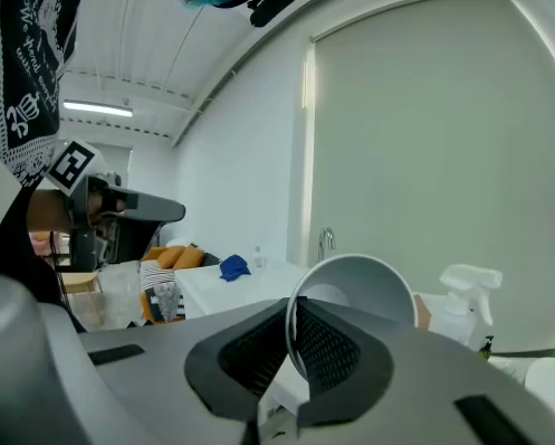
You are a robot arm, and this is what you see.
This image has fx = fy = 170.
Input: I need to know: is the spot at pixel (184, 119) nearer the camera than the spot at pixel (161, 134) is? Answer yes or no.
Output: yes
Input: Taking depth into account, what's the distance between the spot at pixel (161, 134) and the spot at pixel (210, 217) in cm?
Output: 333.6 centimeters
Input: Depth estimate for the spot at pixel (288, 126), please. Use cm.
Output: 91.8 centimeters
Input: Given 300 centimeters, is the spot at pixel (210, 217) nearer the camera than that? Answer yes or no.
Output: yes
